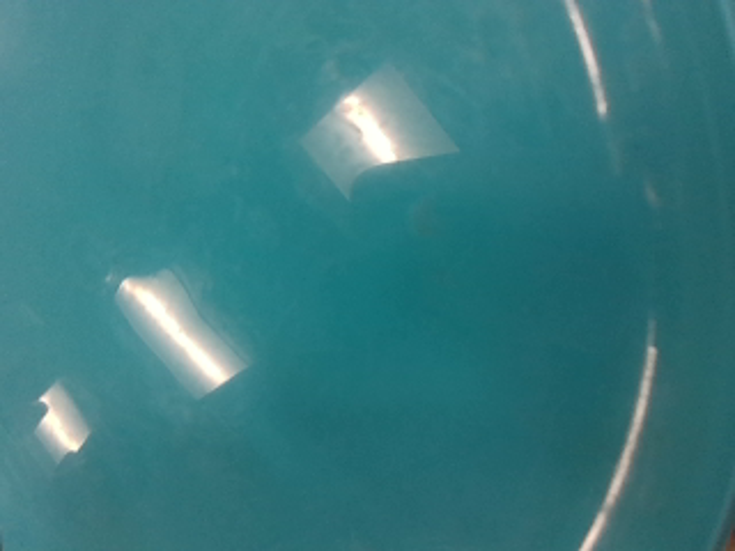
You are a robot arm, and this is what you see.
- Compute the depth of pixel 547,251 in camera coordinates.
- The camera is separated from pixel 547,251 by 75 mm.
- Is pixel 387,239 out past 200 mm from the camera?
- no
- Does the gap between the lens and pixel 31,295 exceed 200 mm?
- no
